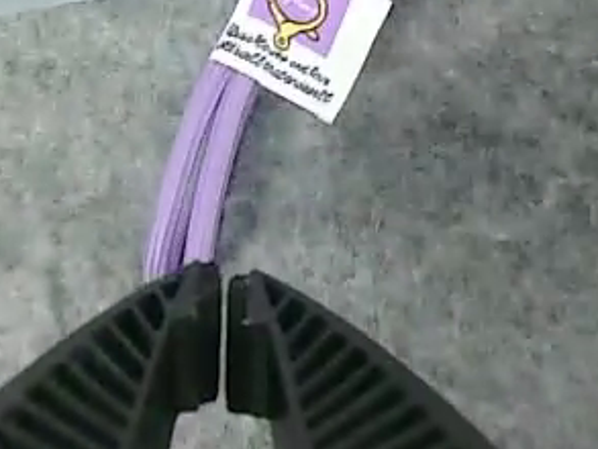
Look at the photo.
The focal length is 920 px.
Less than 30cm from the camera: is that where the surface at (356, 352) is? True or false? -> true
